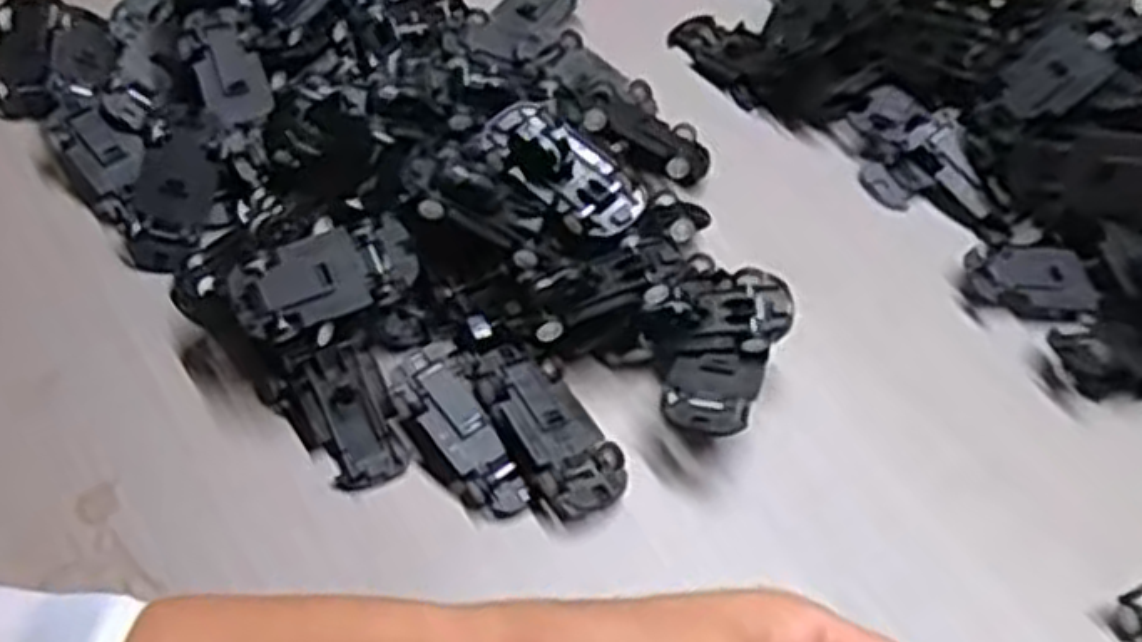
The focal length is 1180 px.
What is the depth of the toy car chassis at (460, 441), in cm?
40.9
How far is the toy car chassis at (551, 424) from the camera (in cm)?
40.7
